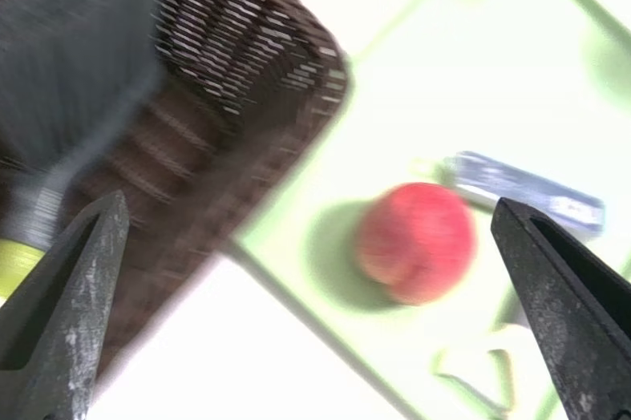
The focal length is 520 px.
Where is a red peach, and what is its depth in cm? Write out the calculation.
Position in the image: (418, 236)
Endpoints: (380, 281), (457, 196)
Span in pixels = √((457 − 380)² + (281 − 196)²) = 115 px
Real span ≈ 6.7 cm
Distance from the camera = focal length × real span / span in pixels = 520 × 6.7 / 115 = 30.3 cm
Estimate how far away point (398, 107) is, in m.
0.389
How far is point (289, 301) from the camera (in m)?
0.333
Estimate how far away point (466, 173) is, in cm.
37.1
